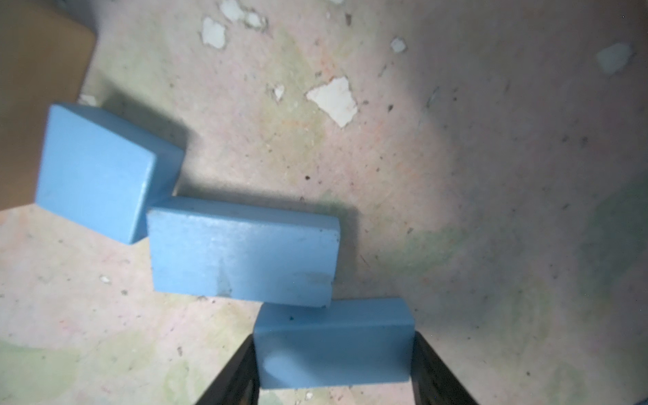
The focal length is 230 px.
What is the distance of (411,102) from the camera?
0.262 ft

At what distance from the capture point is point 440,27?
0.245 feet

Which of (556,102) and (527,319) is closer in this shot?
(556,102)

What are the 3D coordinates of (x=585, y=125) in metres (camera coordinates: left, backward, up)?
(-0.095, -0.082, 0.026)

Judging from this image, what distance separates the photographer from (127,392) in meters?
0.11

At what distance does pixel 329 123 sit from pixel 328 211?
30mm

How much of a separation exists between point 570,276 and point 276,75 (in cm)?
14.2

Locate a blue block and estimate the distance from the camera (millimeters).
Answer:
(334,335), 82 millimeters

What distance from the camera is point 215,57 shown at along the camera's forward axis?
76 millimetres

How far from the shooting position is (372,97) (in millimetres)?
79

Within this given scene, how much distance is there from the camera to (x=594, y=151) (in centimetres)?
8.5

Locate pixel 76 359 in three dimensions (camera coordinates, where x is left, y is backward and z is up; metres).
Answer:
(0.111, -0.103, -0.065)

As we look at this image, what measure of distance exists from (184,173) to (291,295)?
5.6cm

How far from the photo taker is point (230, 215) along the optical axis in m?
0.08

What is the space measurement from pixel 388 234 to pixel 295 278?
0.04 meters

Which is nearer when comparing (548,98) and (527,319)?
(548,98)

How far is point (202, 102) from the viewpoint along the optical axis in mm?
79

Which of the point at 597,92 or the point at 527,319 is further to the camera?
the point at 527,319
